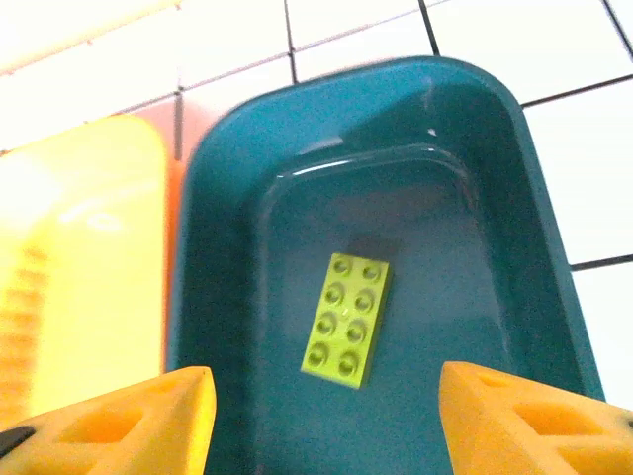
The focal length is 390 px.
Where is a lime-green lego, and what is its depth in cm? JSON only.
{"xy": [346, 317], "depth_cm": 20.0}
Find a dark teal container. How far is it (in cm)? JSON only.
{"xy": [534, 228], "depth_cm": 15.5}
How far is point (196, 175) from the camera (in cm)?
20.5
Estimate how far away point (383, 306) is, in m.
0.203
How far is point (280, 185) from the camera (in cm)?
25.2
